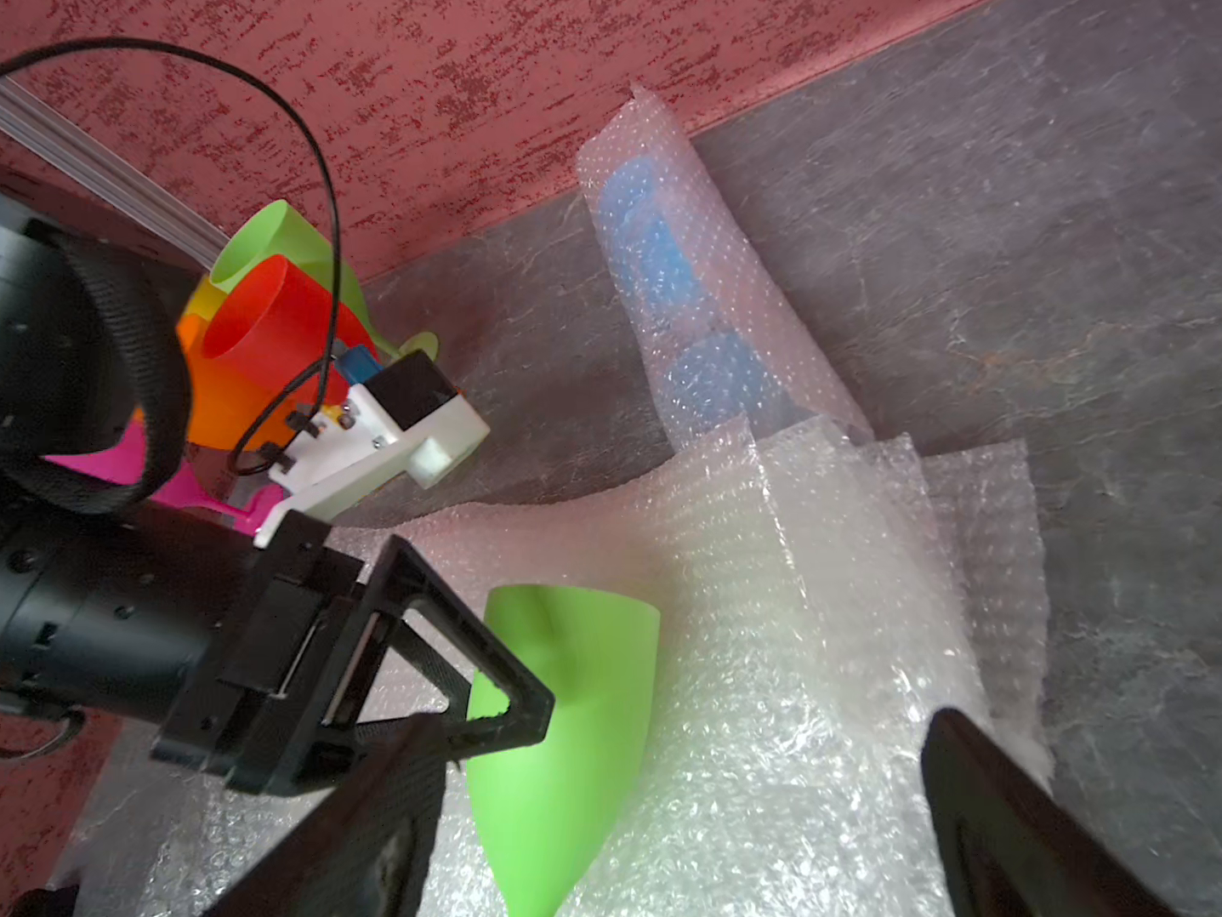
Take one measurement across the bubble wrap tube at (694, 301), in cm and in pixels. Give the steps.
Physical size ≈ 8.4 cm
Opposite edges: (636, 339), (760, 260)
Size in the image = √((760 - 636)² + (339 - 260)²) = 147 px
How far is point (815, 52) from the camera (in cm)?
49.8
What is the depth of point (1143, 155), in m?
0.314
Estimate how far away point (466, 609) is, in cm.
18.8
